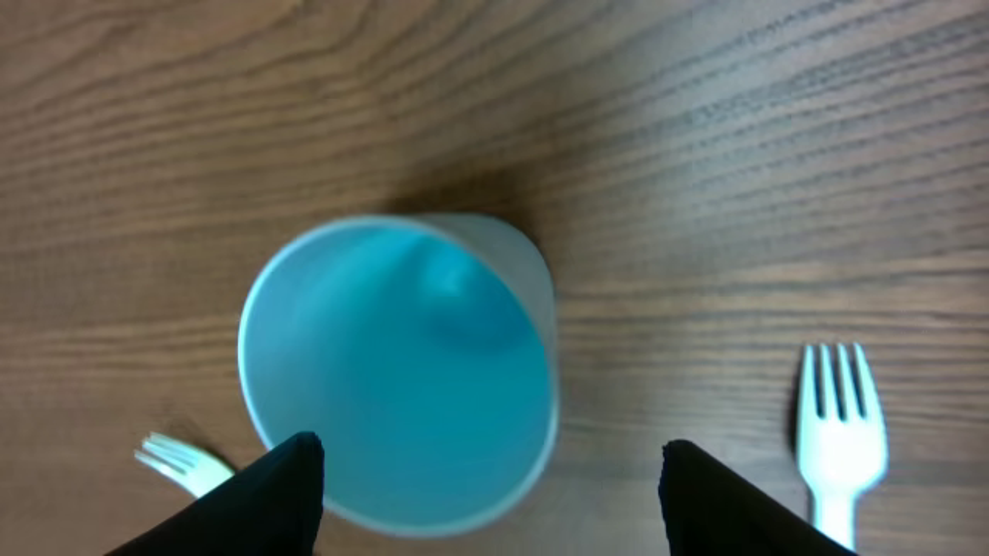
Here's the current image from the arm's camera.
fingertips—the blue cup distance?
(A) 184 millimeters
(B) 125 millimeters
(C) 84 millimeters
(C) 84 millimeters

